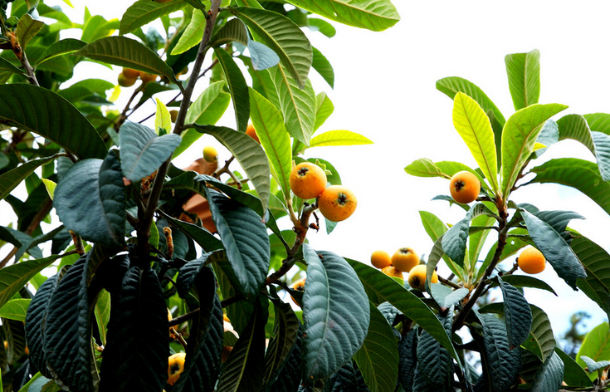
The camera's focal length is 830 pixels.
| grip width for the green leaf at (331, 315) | 6.0 centimetres. |
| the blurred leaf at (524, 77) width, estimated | 4.5 centimetres. |
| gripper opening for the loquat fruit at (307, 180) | 4.1 centimetres. |
